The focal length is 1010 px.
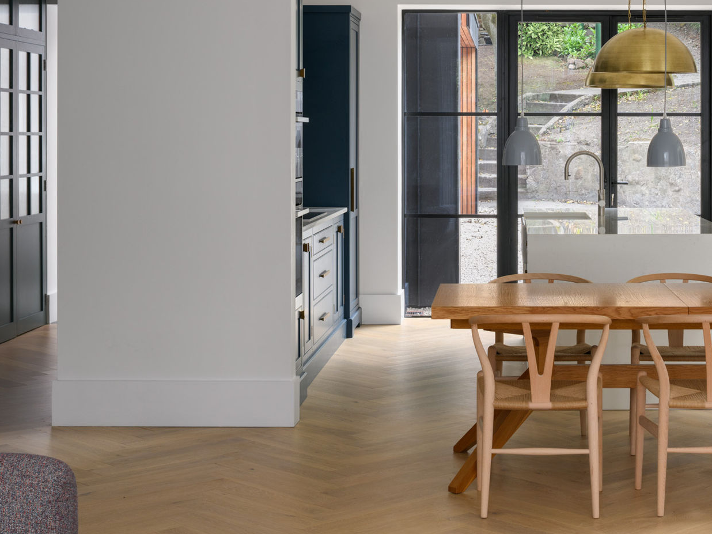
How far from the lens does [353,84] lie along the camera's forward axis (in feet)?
24.3

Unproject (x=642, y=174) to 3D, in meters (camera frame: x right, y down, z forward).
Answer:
(2.24, -0.72, 7.70)

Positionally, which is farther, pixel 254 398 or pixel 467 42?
pixel 467 42

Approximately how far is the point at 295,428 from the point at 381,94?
3320mm

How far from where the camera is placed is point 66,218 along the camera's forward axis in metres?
5.22

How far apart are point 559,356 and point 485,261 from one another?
11.0 feet

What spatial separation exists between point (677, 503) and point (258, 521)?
1606 millimetres

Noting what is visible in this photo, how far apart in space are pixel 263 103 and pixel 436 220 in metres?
3.26

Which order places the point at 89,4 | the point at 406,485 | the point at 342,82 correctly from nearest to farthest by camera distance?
the point at 406,485, the point at 89,4, the point at 342,82

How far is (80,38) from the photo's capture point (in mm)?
5112

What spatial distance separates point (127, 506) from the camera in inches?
162

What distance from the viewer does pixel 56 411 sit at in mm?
5304

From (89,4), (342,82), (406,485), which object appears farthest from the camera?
(342,82)

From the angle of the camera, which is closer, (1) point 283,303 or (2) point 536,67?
(1) point 283,303

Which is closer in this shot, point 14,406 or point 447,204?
point 14,406

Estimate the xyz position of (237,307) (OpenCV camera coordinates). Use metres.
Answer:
(-0.58, 0.20, 5.17)

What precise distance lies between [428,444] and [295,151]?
1608mm

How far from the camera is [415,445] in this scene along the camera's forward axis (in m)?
4.81

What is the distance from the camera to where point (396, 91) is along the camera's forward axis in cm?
767

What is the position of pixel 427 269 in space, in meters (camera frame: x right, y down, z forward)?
(0.58, 0.02, 8.15)

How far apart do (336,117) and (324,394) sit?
2275 mm

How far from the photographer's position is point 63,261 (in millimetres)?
5238

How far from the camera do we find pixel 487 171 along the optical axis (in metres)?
7.94
